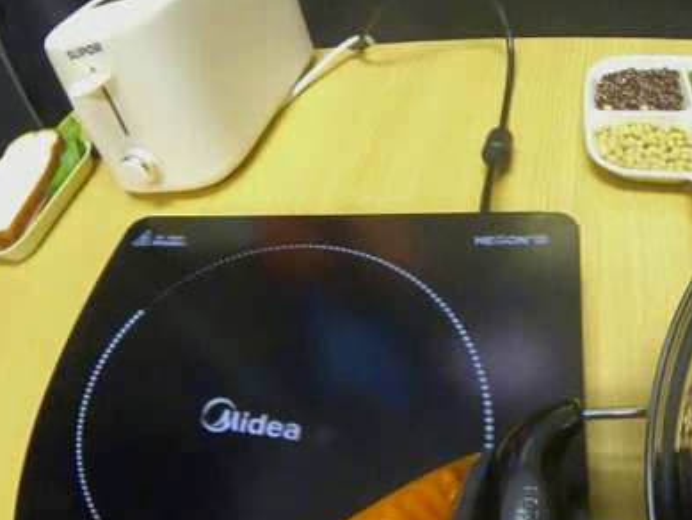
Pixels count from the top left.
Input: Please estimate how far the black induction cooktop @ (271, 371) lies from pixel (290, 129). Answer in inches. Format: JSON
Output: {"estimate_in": 10.7}
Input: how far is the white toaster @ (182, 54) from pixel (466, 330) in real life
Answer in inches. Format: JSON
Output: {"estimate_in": 10.5}
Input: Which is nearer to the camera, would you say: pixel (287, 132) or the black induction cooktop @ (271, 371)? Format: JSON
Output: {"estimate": "black induction cooktop @ (271, 371)"}
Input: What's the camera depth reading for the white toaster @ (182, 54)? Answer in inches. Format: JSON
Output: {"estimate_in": 13.5}
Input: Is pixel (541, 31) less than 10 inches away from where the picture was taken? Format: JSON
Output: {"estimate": false}
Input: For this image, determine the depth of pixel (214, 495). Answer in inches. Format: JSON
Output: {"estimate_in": 8.0}
